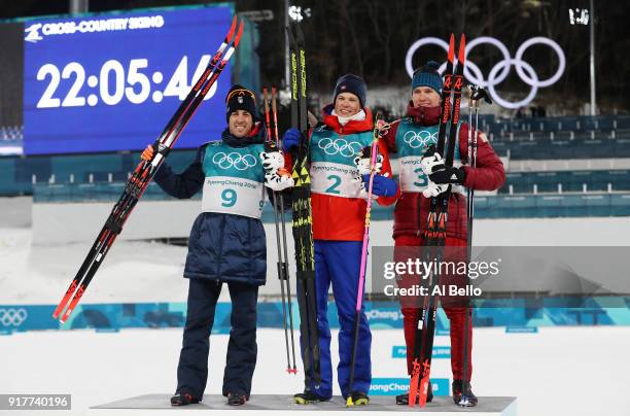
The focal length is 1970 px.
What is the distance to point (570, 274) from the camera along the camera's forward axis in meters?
22.7

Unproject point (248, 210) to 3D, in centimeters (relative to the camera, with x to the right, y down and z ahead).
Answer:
(-29, 1, 861)

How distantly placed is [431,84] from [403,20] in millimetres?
56561

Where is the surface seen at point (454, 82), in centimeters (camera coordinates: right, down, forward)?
(59, -53, 827)

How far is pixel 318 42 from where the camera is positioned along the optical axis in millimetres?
62062

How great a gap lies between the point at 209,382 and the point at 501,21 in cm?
5312

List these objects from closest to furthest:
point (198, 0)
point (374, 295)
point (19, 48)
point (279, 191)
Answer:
point (279, 191), point (374, 295), point (19, 48), point (198, 0)

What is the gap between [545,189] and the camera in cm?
2969

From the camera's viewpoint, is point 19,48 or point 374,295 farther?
point 19,48

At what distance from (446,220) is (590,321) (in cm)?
1067

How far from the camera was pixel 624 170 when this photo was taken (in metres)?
29.0

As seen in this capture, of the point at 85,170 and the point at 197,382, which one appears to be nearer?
the point at 197,382

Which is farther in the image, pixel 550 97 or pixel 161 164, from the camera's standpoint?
pixel 550 97

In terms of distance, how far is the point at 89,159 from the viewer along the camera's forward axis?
29.7 m

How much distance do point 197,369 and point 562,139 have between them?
101 feet

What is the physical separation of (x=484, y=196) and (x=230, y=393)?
17428mm

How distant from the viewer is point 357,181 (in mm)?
8445

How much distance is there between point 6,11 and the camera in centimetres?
5591

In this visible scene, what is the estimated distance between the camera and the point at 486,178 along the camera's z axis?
8.23 m

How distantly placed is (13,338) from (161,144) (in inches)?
361

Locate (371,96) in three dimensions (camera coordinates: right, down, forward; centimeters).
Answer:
(179, -357, 6281)

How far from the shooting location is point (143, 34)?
90.7 ft

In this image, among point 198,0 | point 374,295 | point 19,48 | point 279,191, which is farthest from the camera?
point 198,0
